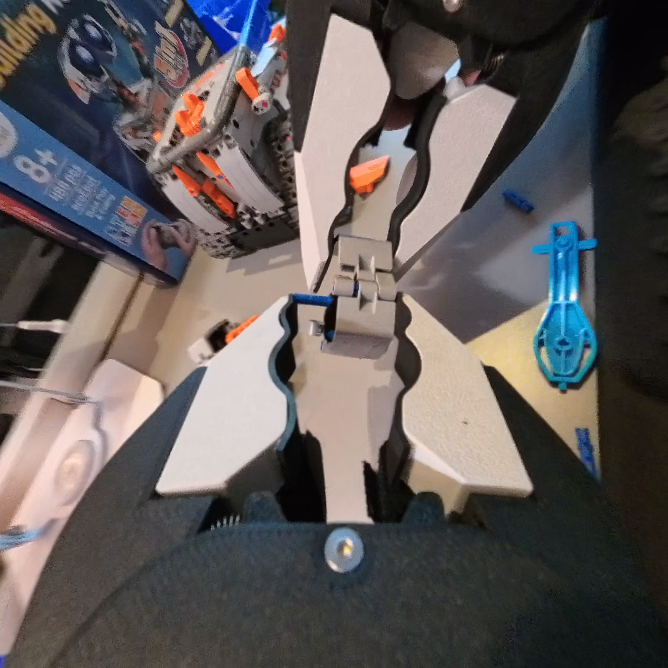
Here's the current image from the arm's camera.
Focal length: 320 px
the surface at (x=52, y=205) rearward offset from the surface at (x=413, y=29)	18.1 centimeters
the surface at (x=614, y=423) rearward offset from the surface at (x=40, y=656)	8.5 centimeters
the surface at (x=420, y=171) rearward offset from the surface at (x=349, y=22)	3.2 centimeters
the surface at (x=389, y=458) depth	18.1 centimeters
